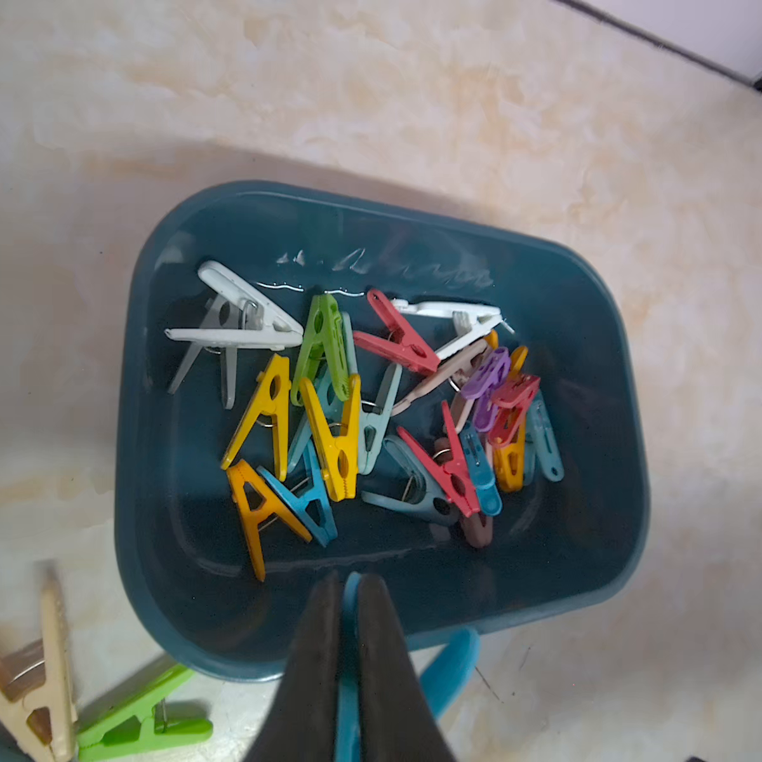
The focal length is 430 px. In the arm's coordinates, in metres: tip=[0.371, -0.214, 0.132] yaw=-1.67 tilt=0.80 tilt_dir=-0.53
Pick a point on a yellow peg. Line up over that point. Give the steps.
Yellow peg: pixel (335, 448)
Spot straight below the gripper: (247, 546)
Gap right in the image ≈ 0.035 m
Gap up in the image ≈ 0.040 m
Image right, in the arm's axes = (cos(yaw), sin(yaw)) = (cos(-1.67), sin(-1.67)) = (-0.099, -0.995)
Image up, in the arm's axes = (-sin(yaw), cos(yaw)) = (0.995, -0.099)
Move = gap right × image right + gap up × image up = 0.035 × (-0.099, -0.995) + 0.040 × (0.995, -0.099) = (0.036, -0.039) m
New position = tip + move = (0.371, -0.214) + (0.036, -0.039) = (0.407, -0.253) m
Length of the move = √(0.036² + (-0.039)²) = 0.053 m
Lined up already (within 0.02 m)? 0.053 ≥ 0.02, so no
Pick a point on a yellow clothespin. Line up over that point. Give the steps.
Yellow clothespin: pixel (268, 403)
Spot straight below the gripper: (247, 546)
Gap right in the image ≈ 0.006 m
Gap up in the image ≈ 0.059 m
Image right, in the arm's axes = (cos(yaw), sin(yaw)) = (cos(-1.67), sin(-1.67)) = (-0.099, -0.995)
Image up, in the arm's axes = (-sin(yaw), cos(yaw)) = (0.995, -0.099)
Move = gap right × image right + gap up × image up = 0.006 × (-0.099, -0.995) + 0.059 × (0.995, -0.099) = (0.058, -0.012) m
New position = tip + move = (0.371, -0.214) + (0.058, -0.012) = (0.429, -0.226) m
Length of the move = √(0.058² + (-0.012)²) = 0.059 m
Lined up already (within 0.02 m)? 0.059 ≥ 0.02, so no
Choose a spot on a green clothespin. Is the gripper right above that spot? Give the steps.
Green clothespin: pixel (322, 345)
Spot straight below the gripper: (247, 546)
Gap right in the image ≈ 0.032 m
Gap up in the image ≈ 0.089 m
Image right, in the arm's axes = (cos(yaw), sin(yaw)) = (cos(-1.67), sin(-1.67)) = (-0.099, -0.995)
Image up, in the arm's axes = (-sin(yaw), cos(yaw)) = (0.995, -0.099)
Move = gap right × image right + gap up × image up = 0.032 × (-0.099, -0.995) + 0.089 × (0.995, -0.099) = (0.085, -0.041) m
New position = tip + move = (0.371, -0.214) + (0.085, -0.041) = (0.456, -0.255) m
Length of the move = √(0.085² + (-0.041)²) = 0.094 m
Lined up (within 0.02 m)? 0.094 ≥ 0.02, so no
